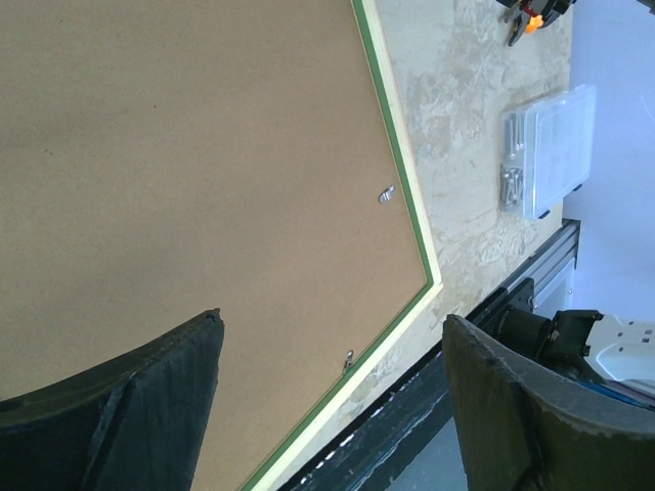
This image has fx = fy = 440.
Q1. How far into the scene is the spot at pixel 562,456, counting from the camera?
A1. It's 63 millimetres away.

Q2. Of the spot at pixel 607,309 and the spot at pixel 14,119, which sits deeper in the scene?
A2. The spot at pixel 607,309, it's more distant.

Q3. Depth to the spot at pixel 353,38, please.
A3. Maybe 323 millimetres.

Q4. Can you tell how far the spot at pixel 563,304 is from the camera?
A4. Around 802 millimetres.

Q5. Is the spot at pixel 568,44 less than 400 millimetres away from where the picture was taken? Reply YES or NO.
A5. NO

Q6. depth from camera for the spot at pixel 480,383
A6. Looks like 103 millimetres.

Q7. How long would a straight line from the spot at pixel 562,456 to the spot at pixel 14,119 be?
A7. About 237 millimetres apart.

